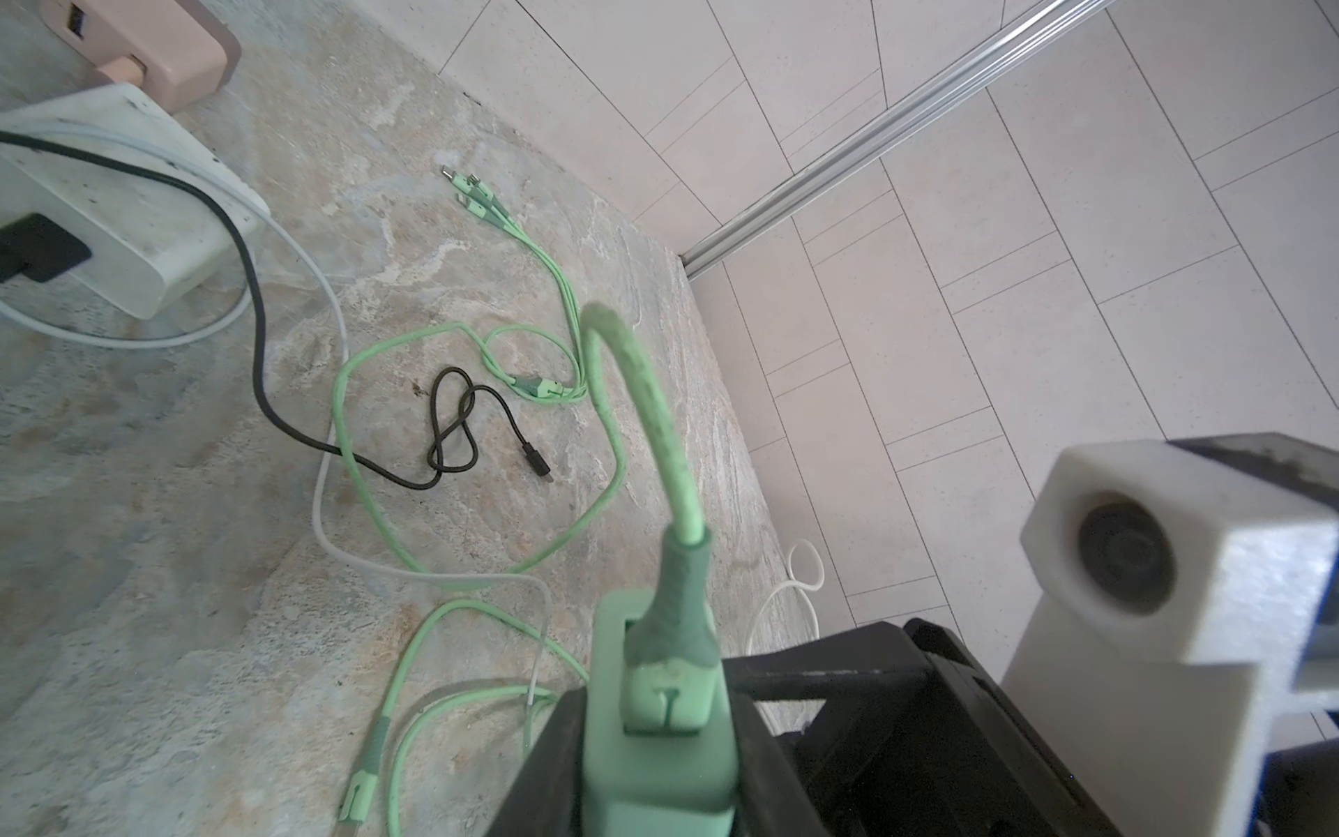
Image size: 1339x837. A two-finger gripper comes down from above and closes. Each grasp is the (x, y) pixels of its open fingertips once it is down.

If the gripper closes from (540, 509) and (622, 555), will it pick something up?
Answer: No

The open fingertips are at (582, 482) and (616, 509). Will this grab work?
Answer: Yes

